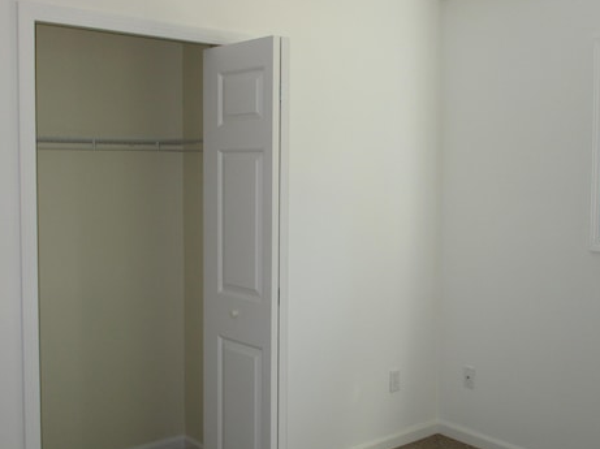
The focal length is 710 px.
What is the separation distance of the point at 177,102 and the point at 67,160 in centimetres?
72

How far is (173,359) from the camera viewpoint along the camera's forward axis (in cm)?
410

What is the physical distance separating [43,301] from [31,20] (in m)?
1.56

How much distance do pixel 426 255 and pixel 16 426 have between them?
241cm

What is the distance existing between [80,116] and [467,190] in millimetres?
2173

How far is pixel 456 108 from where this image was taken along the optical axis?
4114mm

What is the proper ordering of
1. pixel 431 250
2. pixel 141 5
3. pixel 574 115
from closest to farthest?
pixel 141 5 → pixel 574 115 → pixel 431 250

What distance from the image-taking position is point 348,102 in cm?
373

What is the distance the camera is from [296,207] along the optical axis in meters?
3.54

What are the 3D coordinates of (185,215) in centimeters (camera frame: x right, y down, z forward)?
(-65, -5, 407)

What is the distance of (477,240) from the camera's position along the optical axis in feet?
13.3

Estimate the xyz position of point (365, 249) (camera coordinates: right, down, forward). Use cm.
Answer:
(35, 13, 387)

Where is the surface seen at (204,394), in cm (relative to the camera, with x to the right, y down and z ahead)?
(-44, 80, 336)

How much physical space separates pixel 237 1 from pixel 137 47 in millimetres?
877

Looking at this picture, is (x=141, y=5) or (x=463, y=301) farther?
(x=463, y=301)

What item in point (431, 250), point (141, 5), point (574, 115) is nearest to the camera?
point (141, 5)

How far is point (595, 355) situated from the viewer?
3.50 m

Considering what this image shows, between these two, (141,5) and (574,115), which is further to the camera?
(574,115)

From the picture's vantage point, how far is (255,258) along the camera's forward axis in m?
2.99

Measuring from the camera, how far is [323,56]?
361 centimetres

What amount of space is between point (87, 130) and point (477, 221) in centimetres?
219

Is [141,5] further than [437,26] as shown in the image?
No

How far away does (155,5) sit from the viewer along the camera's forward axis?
2.96 m
